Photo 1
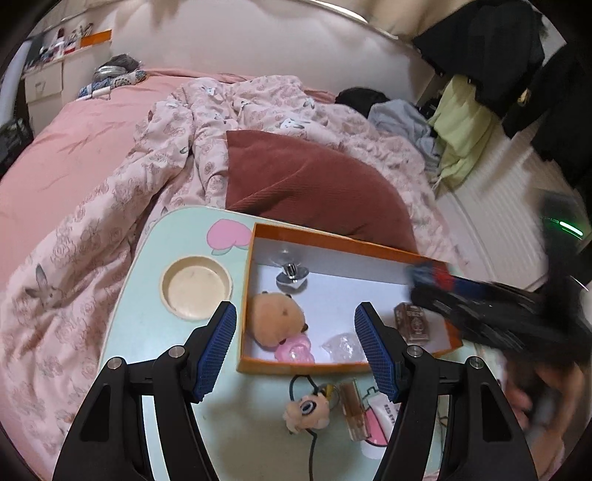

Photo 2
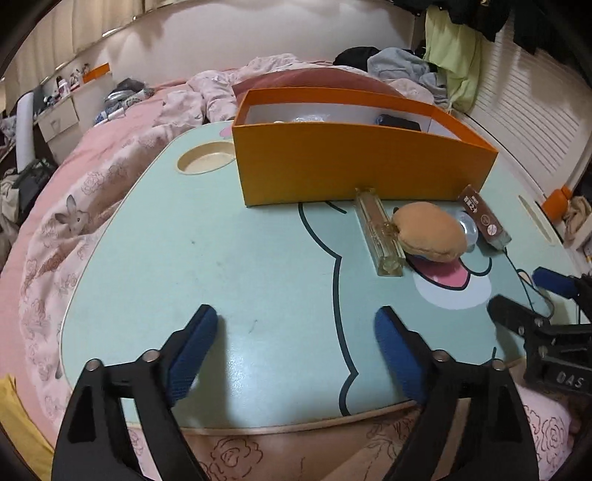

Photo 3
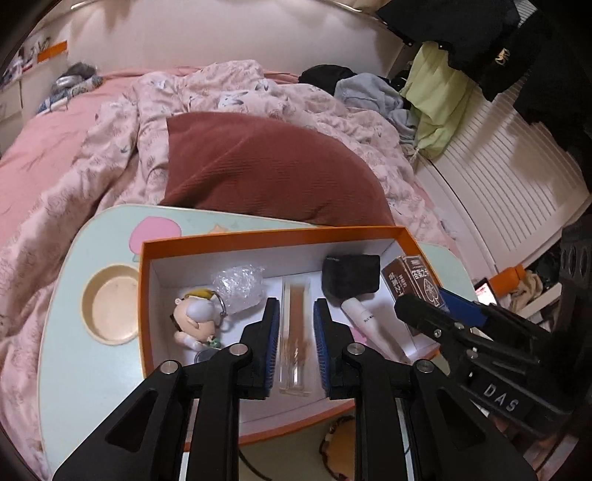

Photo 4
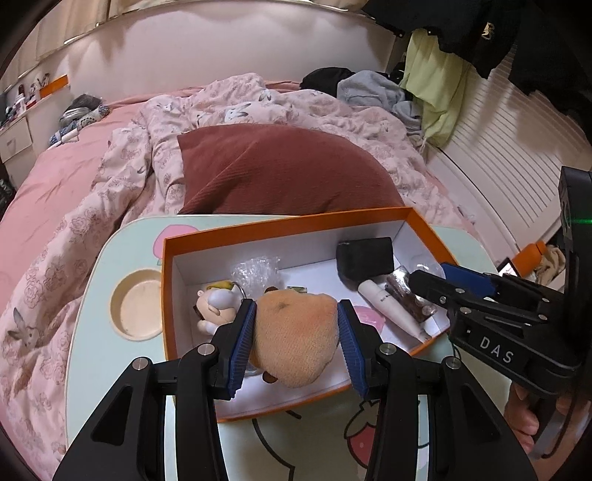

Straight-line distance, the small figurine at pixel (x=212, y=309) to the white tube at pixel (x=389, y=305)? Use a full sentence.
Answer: The small figurine at pixel (x=212, y=309) and the white tube at pixel (x=389, y=305) are 14.7 cm apart.
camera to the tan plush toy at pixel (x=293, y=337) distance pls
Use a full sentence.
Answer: Along the camera's viewing axis, the tan plush toy at pixel (x=293, y=337) is 10.5 cm out.
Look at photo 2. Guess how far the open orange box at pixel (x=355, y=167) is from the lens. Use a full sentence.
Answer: The distance from the camera to the open orange box at pixel (x=355, y=167) is 15.3 cm.
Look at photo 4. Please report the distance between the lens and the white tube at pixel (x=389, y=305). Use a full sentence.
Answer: The depth of the white tube at pixel (x=389, y=305) is 18.6 cm.
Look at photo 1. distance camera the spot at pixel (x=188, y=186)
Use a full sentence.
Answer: The distance between the lens and the spot at pixel (x=188, y=186) is 44.7 cm.
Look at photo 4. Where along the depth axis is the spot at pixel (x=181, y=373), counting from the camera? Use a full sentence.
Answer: The estimated depth of the spot at pixel (x=181, y=373) from the camera is 6.0 cm.
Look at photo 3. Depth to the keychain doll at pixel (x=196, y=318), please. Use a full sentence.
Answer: The keychain doll at pixel (x=196, y=318) lies at roughly 13.9 cm from the camera.
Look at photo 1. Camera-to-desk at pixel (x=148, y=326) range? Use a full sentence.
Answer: The depth of the desk at pixel (x=148, y=326) is 17.6 cm.
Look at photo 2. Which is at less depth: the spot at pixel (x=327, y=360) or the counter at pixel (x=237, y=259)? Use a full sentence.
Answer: In the comparison between the spot at pixel (x=327, y=360) and the counter at pixel (x=237, y=259), the closer to the camera is the spot at pixel (x=327, y=360).
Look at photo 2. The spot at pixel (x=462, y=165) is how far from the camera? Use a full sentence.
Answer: The spot at pixel (x=462, y=165) sits 14.6 cm from the camera.
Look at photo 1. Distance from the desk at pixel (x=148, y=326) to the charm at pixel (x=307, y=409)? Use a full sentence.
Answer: Measured in 3D, the distance from the charm at pixel (x=307, y=409) to the desk at pixel (x=148, y=326) is 16.3 cm.
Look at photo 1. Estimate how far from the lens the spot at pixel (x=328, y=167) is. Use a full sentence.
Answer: The distance between the lens and the spot at pixel (x=328, y=167) is 32.0 cm.
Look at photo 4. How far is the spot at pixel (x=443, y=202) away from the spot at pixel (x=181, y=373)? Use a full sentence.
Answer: The distance from the spot at pixel (x=443, y=202) to the spot at pixel (x=181, y=373) is 64.4 cm.
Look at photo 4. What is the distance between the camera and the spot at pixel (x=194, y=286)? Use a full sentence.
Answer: The spot at pixel (x=194, y=286) appears at a camera distance of 18.3 cm.
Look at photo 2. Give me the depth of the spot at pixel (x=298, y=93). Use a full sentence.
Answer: Along the camera's viewing axis, the spot at pixel (x=298, y=93) is 20.7 cm out.
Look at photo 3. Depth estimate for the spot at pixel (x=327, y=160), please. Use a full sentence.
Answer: The estimated depth of the spot at pixel (x=327, y=160) from the camera is 26.4 cm.
